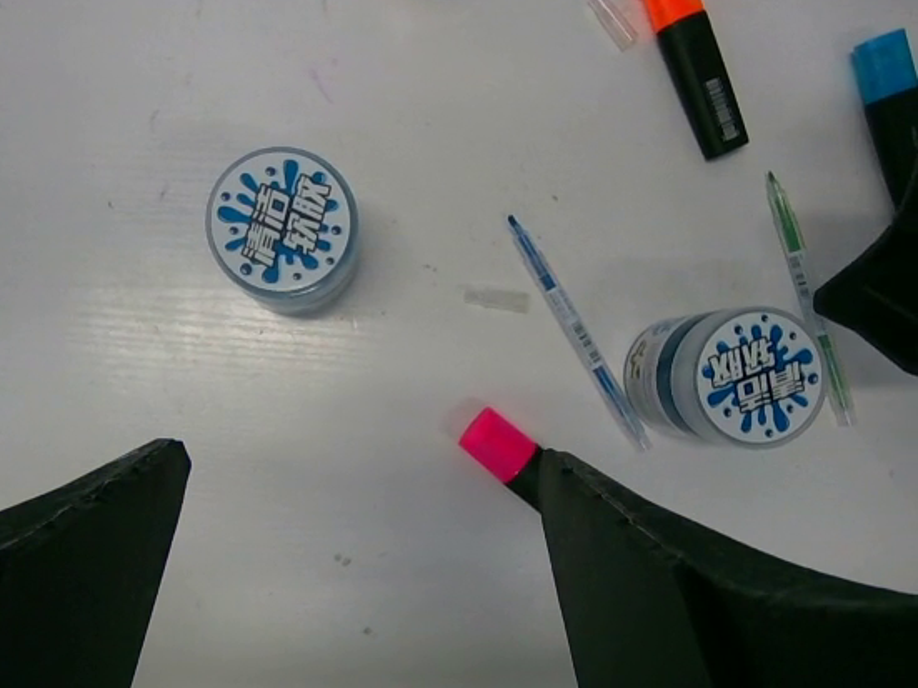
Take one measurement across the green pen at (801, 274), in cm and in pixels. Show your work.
Real size ≈ 14.6 cm
Edges: (770, 173), (848, 424)
Size in the image = √((848 − 770)² + (424 − 173)²) = 263 px
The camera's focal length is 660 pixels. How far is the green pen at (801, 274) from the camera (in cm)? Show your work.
Depth = focal length × real size ÷ size in the image = 660 × 14.6 ÷ 263 = 36.6 cm
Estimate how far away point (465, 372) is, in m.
0.347
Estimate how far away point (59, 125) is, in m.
0.332
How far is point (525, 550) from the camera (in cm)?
35.1
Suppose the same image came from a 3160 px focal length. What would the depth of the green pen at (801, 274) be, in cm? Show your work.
Depth = focal length × real size ÷ size in the image = 3160 × 14.6 ÷ 263 = 175.4 cm
